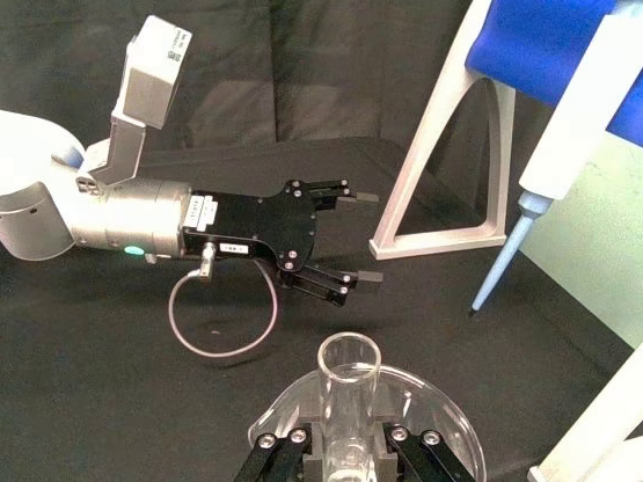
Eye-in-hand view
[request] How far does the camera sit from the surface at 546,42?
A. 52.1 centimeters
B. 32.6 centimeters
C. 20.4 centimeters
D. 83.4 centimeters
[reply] B
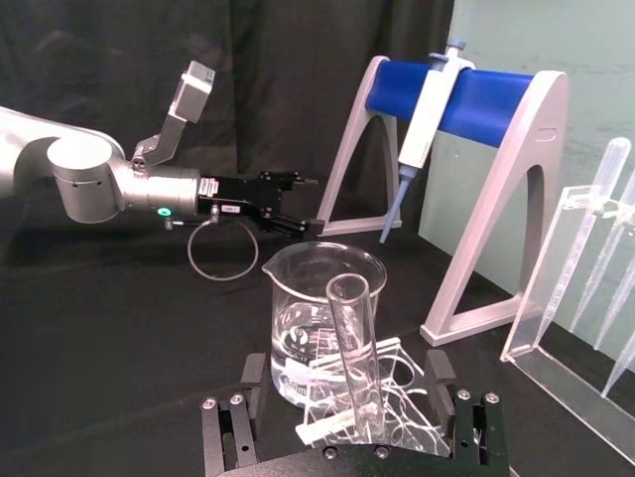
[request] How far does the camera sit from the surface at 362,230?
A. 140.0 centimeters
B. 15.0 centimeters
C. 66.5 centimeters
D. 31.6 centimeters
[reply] C
